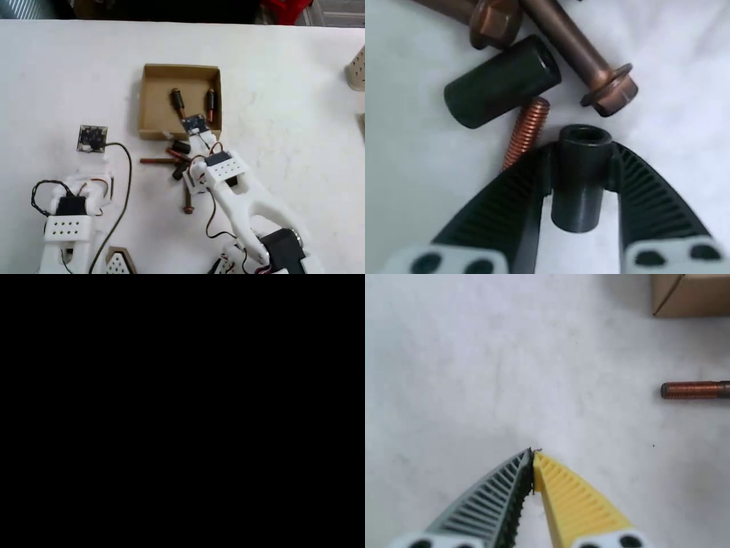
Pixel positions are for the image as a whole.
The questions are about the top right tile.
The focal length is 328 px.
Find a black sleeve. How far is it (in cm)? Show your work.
Position in the image: (579, 187)
Opposite edges: (566, 230), (590, 125)
Apparent size = sqrt((590 - 566)^2 + (230 - 125)^2) = 108 px
Real size ≈ 3.7 cm
Distance from the camera = focal length * real size / apparent size = 328 * 3.7 / 108 = 11.2 cm
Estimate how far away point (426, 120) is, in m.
0.121
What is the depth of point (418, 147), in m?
0.125
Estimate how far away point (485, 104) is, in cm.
10.2
